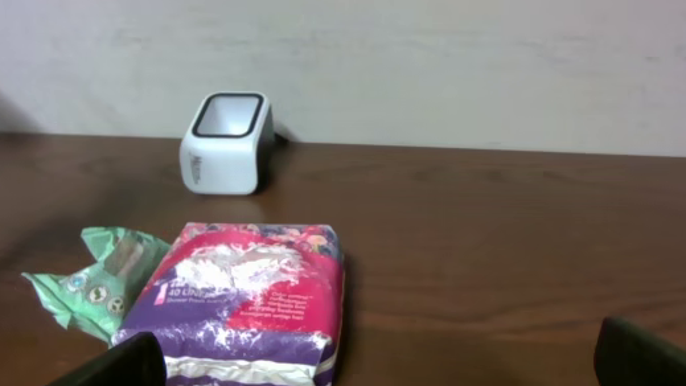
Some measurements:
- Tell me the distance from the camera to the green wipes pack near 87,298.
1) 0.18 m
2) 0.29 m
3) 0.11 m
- 2) 0.29 m
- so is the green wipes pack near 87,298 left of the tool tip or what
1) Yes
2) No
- 1) Yes
